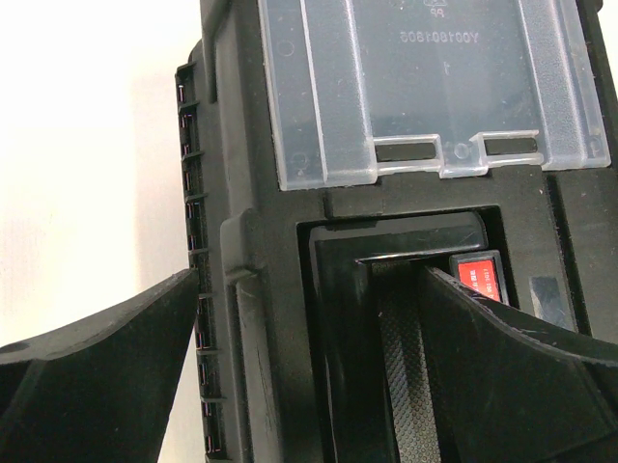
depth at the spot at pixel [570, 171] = 15 centimeters
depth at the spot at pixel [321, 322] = 13 centimeters
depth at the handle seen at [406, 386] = 13 centimeters
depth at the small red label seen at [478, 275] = 14 centimeters
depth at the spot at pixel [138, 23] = 32 centimeters
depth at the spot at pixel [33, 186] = 29 centimeters
